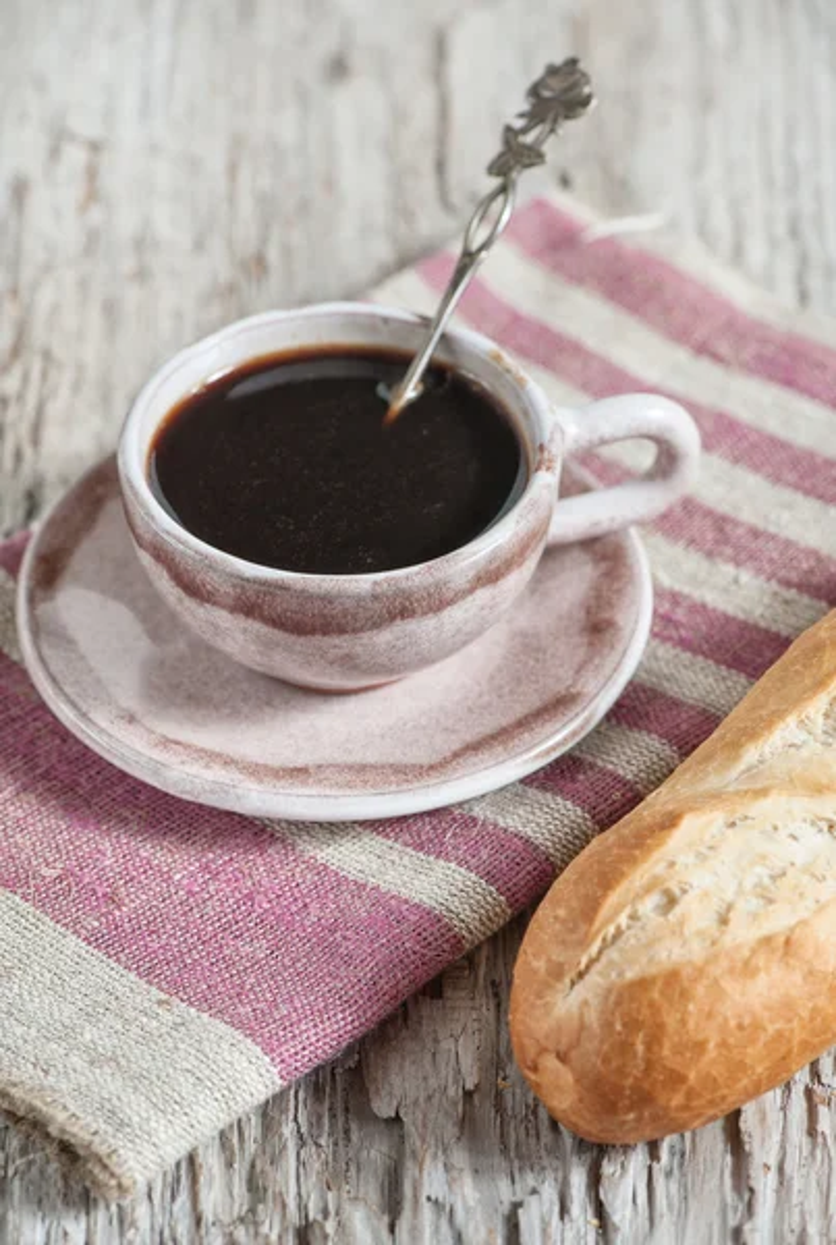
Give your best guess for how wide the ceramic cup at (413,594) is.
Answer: 81 mm
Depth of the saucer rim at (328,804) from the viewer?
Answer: 514 mm
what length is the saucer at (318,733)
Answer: 135 mm
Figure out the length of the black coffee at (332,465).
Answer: 83 mm
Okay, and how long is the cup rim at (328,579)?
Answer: 95 mm
